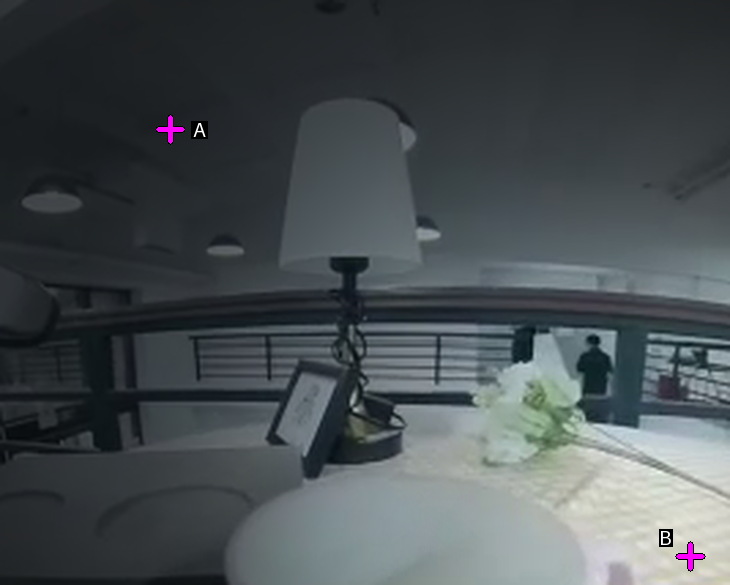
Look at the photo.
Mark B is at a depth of 18 centimeters.
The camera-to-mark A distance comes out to 417 centimeters.
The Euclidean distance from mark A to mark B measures 490 centimeters.
